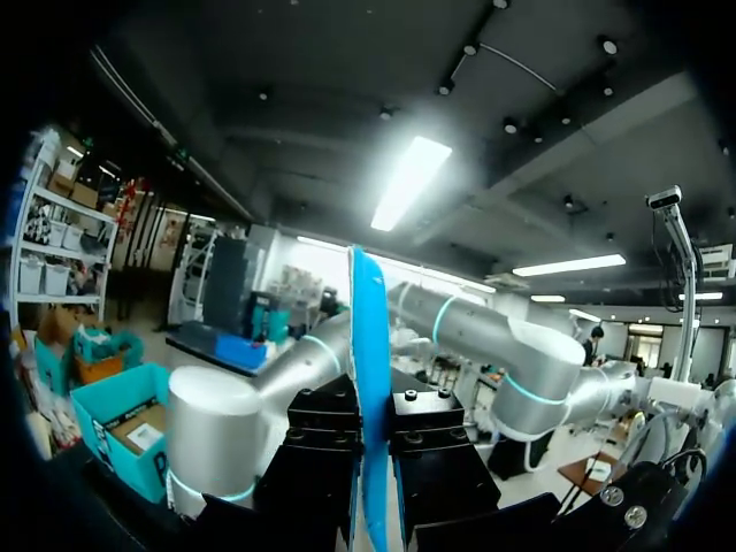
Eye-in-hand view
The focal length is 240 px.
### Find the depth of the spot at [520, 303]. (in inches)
Estimated at 196.6in.

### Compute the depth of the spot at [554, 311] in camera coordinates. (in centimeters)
It's about 484.2cm away.

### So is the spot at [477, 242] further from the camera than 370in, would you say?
No.

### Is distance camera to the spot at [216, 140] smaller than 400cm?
Yes.

